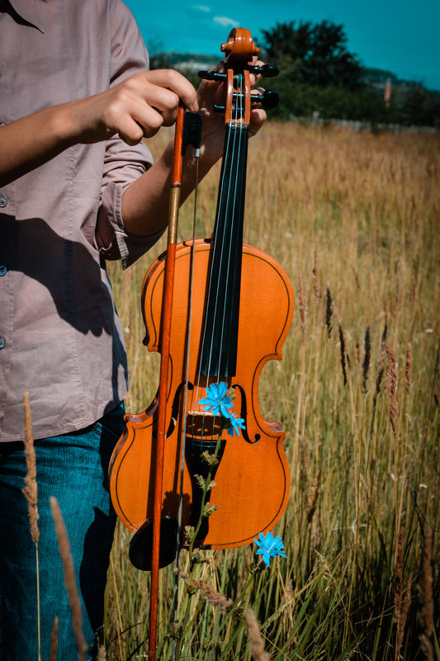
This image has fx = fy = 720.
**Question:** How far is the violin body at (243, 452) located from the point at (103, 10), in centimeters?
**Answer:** 54.3 cm

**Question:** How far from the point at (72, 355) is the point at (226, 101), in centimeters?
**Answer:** 33.1 cm

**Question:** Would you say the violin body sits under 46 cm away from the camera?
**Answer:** no

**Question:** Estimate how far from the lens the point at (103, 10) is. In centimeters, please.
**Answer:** 84.8 cm

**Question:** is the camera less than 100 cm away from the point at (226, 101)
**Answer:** yes

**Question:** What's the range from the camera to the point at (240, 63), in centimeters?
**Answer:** 80.0 cm

